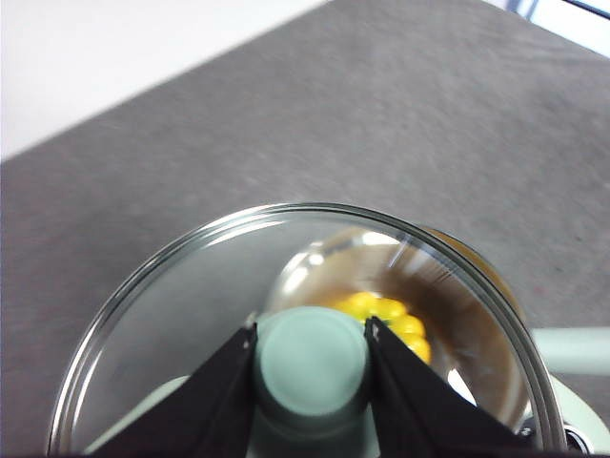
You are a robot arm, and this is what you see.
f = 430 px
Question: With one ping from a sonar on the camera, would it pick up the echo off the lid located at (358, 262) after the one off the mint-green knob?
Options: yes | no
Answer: yes

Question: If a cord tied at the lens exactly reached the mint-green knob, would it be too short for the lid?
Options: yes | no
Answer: yes

